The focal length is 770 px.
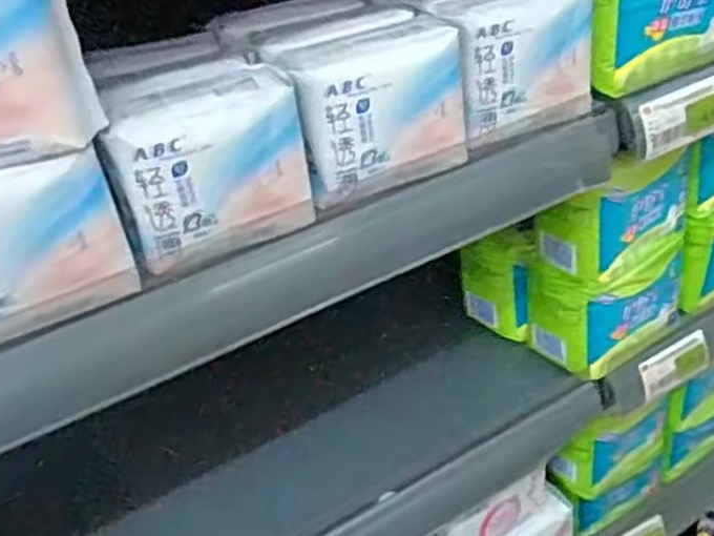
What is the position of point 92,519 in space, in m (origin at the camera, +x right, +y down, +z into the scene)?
(-0.203, 0.193, 0.601)

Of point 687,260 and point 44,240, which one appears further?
point 687,260

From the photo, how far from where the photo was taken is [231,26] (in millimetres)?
490

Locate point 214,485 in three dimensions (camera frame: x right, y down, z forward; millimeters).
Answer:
(-114, 174, 626)

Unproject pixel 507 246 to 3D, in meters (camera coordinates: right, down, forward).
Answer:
(0.129, -0.019, 0.660)

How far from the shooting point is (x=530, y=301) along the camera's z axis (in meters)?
0.668

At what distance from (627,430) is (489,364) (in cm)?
15.9

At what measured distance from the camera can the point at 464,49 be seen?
457mm

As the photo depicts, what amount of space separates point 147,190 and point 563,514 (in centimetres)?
54.5

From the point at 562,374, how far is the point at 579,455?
107 mm

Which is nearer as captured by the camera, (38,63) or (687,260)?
(38,63)

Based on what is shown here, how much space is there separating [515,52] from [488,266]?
251 mm

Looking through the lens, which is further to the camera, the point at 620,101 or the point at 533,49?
the point at 620,101

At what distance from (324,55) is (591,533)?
595 mm

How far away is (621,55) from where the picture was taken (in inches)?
20.12

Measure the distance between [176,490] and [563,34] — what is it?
446 mm

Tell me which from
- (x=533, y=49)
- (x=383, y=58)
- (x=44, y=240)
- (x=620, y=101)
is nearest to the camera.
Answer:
(x=44, y=240)

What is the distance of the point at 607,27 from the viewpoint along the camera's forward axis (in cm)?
50.1

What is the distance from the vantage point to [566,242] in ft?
1.959

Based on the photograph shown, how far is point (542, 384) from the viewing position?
0.663m

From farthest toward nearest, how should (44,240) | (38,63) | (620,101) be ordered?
(620,101), (44,240), (38,63)

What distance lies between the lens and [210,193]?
39.9 cm

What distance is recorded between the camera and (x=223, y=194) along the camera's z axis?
40.2 centimetres
